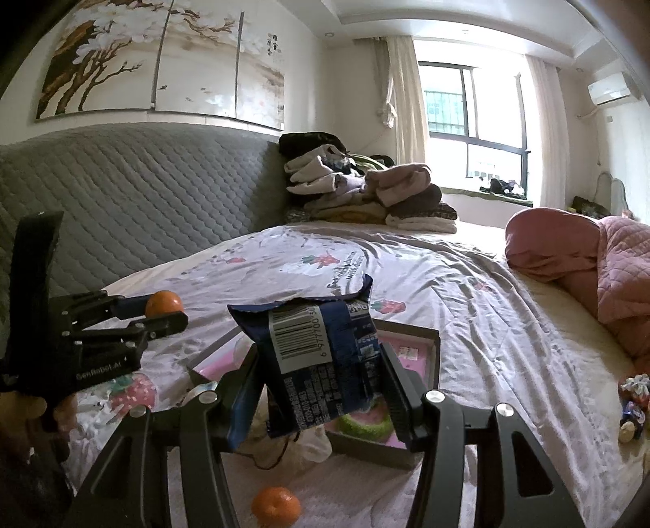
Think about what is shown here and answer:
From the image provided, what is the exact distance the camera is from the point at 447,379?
297mm

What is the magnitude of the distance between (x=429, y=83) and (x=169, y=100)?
3370mm

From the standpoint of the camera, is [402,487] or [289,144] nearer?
[402,487]

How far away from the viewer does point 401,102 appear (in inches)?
80.91

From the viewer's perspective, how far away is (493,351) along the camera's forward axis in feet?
1.085

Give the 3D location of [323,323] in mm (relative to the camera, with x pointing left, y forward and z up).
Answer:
(0, 101, -16)

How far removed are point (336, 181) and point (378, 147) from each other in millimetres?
1615

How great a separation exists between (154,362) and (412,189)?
1.255 metres

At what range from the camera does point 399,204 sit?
3.920 ft

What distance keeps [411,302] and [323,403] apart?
448 mm

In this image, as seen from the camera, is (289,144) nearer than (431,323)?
No

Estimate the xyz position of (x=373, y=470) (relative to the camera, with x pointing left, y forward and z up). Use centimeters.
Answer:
(-4.9, 18.8, -18.0)

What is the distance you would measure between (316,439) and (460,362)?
0.875ft

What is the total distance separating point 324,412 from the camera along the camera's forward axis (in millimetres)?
99

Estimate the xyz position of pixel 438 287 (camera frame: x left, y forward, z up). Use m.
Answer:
(-0.280, 0.554, -0.008)

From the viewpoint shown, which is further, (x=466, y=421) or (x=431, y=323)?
(x=431, y=323)

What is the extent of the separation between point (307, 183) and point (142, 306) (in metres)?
1.324

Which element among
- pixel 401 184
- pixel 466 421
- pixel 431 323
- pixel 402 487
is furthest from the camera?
pixel 401 184

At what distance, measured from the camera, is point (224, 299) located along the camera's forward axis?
0.533 m

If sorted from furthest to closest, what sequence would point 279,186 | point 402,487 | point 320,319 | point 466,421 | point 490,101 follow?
point 490,101, point 279,186, point 402,487, point 320,319, point 466,421

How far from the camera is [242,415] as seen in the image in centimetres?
7.6

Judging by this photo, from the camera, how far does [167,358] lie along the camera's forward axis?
34.1 cm

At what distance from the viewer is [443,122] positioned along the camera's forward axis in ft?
8.564
